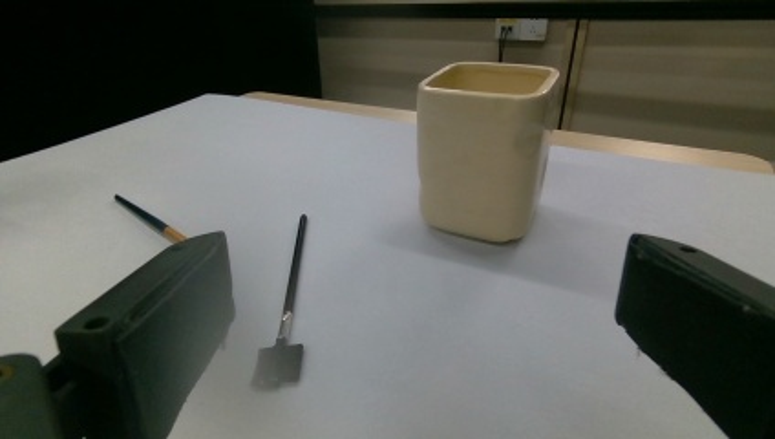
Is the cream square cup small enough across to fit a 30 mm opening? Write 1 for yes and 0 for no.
0
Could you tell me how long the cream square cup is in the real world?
131 mm
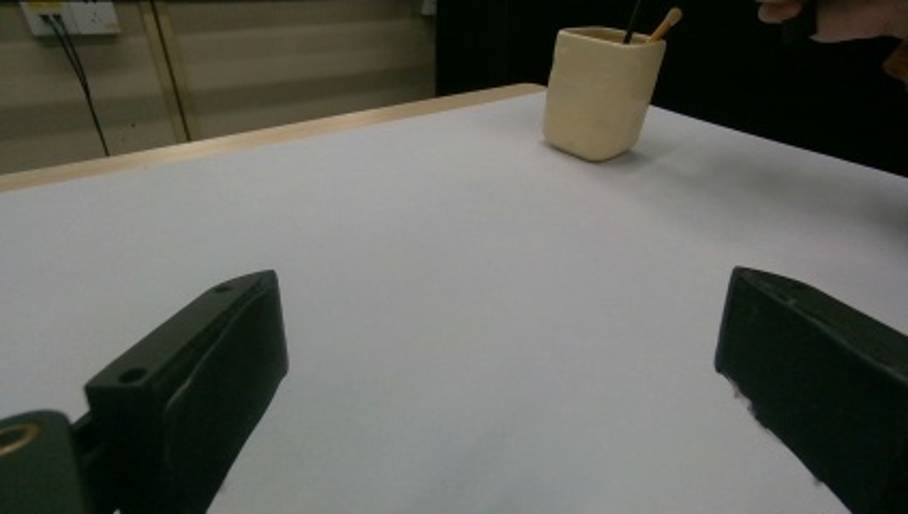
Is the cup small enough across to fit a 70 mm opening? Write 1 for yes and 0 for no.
0
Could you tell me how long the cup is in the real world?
136 mm
